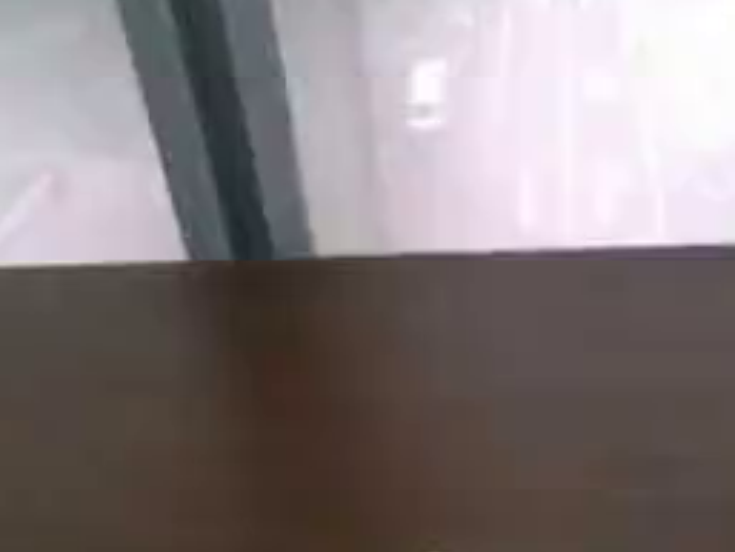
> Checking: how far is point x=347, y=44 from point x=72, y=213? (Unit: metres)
Approximately 0.241 metres.
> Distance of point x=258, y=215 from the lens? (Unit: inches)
Point x=258, y=215 sits about 26.7 inches away.
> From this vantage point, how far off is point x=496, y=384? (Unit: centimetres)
Point x=496, y=384 sits about 39.6 centimetres away.
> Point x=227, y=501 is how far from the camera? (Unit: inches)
Close to 13.9 inches.
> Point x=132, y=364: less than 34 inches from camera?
yes
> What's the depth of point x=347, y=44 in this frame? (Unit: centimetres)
Point x=347, y=44 sits about 61.2 centimetres away.
